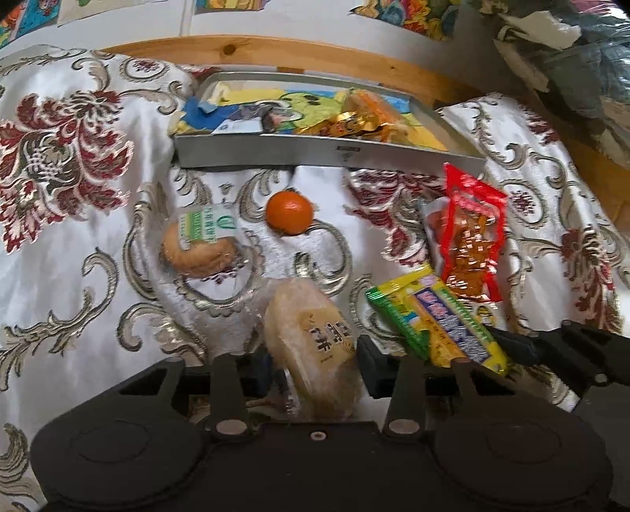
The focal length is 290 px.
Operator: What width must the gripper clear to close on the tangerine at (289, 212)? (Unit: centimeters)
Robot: The tangerine at (289, 212): about 3.6 cm.
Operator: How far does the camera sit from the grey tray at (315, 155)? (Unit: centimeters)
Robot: It's roughly 27.0 cm from the lens.
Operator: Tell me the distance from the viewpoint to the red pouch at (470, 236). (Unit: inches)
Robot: Roughly 9.5 in.
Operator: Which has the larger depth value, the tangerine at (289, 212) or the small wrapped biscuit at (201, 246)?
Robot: The tangerine is the more distant one.
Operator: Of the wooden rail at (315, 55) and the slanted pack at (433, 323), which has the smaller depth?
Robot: The closer one is the slanted pack.
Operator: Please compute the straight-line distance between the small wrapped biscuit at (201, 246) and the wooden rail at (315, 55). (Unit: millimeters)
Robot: The distance is about 413 mm.
